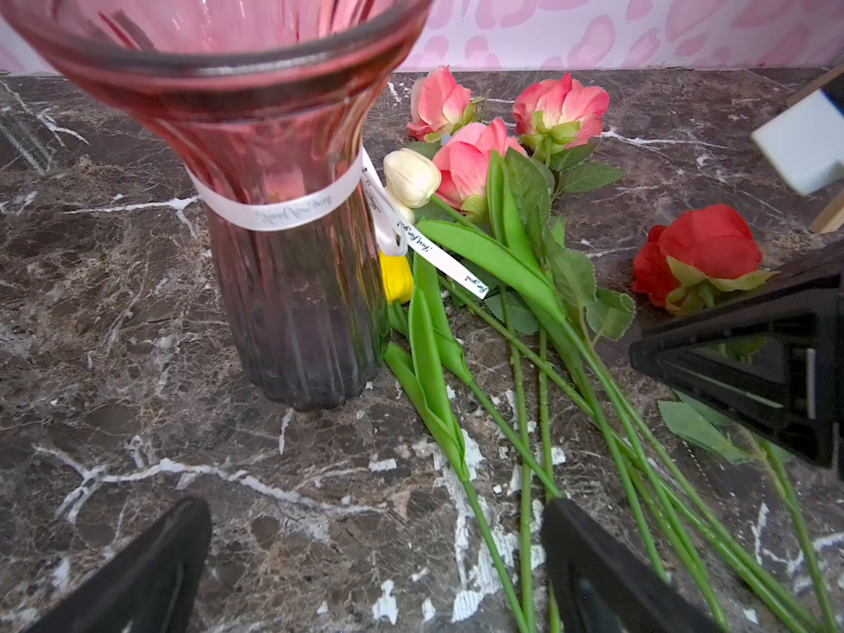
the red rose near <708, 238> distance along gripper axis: 18.7 cm
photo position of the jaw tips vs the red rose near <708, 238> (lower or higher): lower
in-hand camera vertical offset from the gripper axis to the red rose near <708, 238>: up: 1.9 cm
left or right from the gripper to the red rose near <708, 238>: right
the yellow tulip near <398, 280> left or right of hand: right
